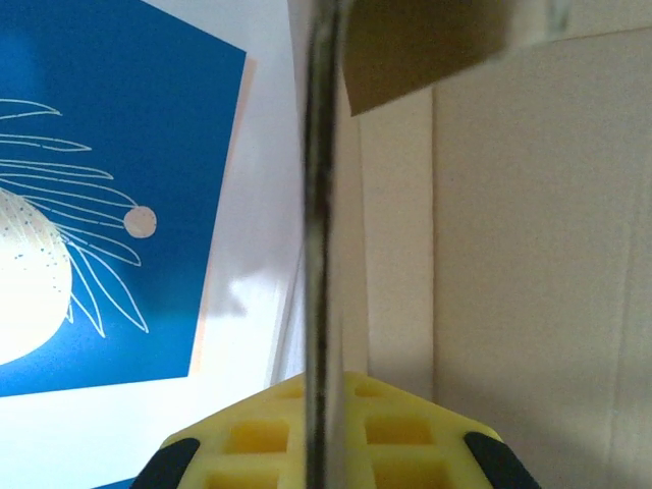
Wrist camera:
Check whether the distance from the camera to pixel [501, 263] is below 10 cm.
No
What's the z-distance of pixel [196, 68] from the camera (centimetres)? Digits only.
45.7
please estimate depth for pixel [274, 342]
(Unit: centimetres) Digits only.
59.2
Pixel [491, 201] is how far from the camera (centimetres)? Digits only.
24.0
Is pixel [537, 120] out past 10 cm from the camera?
Yes
